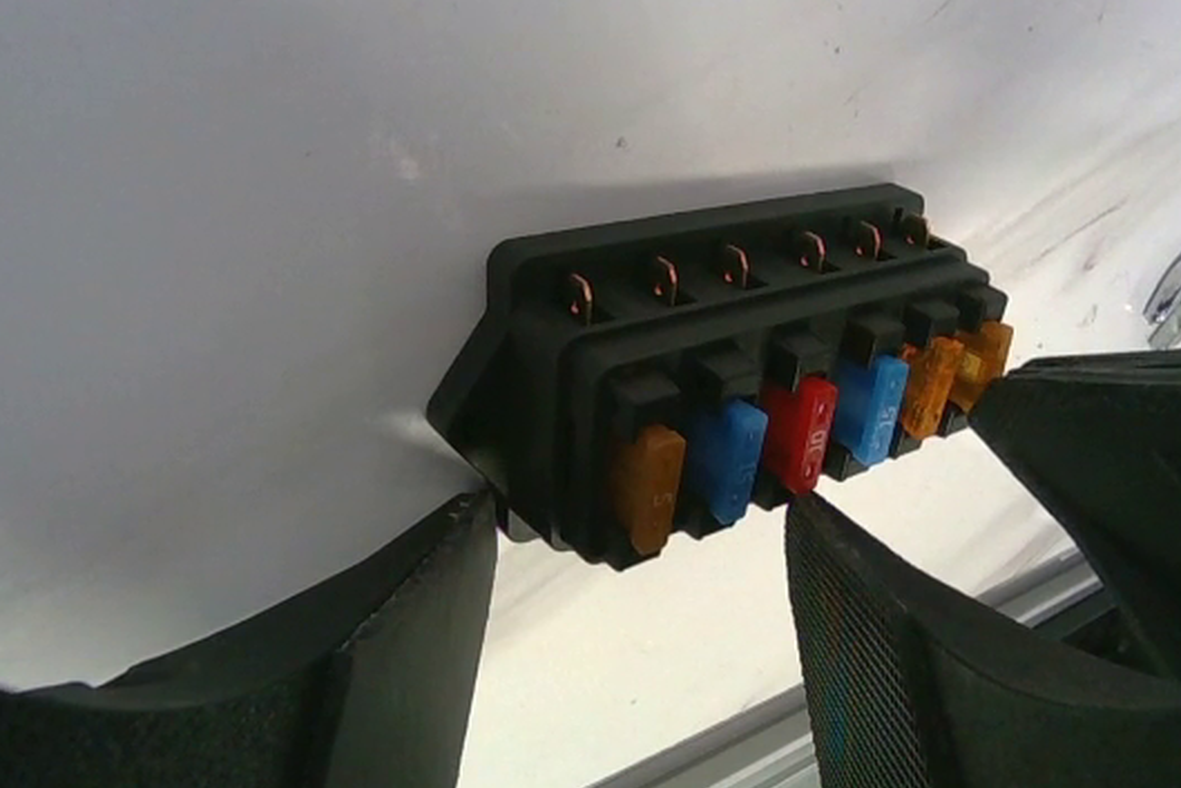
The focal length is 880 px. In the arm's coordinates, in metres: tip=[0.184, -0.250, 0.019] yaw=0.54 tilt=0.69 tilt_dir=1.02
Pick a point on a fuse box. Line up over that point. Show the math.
Fuse box: pixel (666, 373)
Going straight down, the gripper lands at: (555, 455)
Error right in the picture ≈ 0.002 m
Error up in the picture ≈ 0.031 m
Picture right, in the arm's axes = (cos(yaw), sin(yaw)) = (cos(0.54), sin(0.54)) = (0.858, 0.514)
Picture up, in the arm's axes = (-sin(yaw), cos(yaw)) = (-0.514, 0.858)
Move = error right · picture right + error up · picture up = 0.002 · (0.858, 0.514) + 0.031 · (-0.514, 0.858) = (-0.014, 0.028) m
New position = tip + move = (0.184, -0.250) + (-0.014, 0.028) = (0.170, -0.222) m
Length of the move = √((-0.014)² + 0.028²) = 0.031 m
Lined up before moving (within 0.02 m)? 0.031 ≥ 0.02, so no
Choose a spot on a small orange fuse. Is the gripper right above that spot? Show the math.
Small orange fuse: pixel (646, 474)
Going straight down, the gripper lands at: (555, 455)
Error right in the picture ≈ -0.006 m (measured parallel to the ground, though from here the point appears right of the landing spot)
Error up in the picture ≈ 0.022 m (measured parallel to the ground, though from here the point appears below the landing spot)
Picture right, in the arm's axes = (cos(yaw), sin(yaw)) = (cos(0.54), sin(0.54)) = (0.858, 0.514)
Picture up, in the arm's axes = (-sin(yaw), cos(yaw)) = (-0.514, 0.858)
Move = error right · picture right + error up · picture up = -0.006 · (0.858, 0.514) + 0.022 · (-0.514, 0.858) = (-0.016, 0.016) m
New position = tip + move = (0.184, -0.250) + (-0.016, 0.016) = (0.168, -0.234) m
Length of the move = √((-0.016)² + 0.016²) = 0.023 m
Lined up (within 0.02 m)? 0.023 ≥ 0.02, so no
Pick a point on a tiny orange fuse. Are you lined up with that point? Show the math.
Tiny orange fuse: pixel (987, 347)
Going straight down, the gripper lands at: (555, 455)
Error right in the picture ≈ 0.072 m
Error up in the picture ≈ 0.015 m
Picture right, in the arm's axes = (cos(yaw), sin(yaw)) = (cos(0.54), sin(0.54)) = (0.858, 0.514)
Picture up, in the arm's axes = (-sin(yaw), cos(yaw)) = (-0.514, 0.858)
Move = error right · picture right + error up · picture up = 0.072 · (0.858, 0.514) + 0.015 · (-0.514, 0.858) = (0.054, 0.050) m
New position = tip + move = (0.184, -0.250) + (0.054, 0.050) = (0.238, -0.200) m
Length of the move = √(0.054² + 0.050²) = 0.074 m
Lined up (within 0.02 m)? 0.074 ≥ 0.02, so no
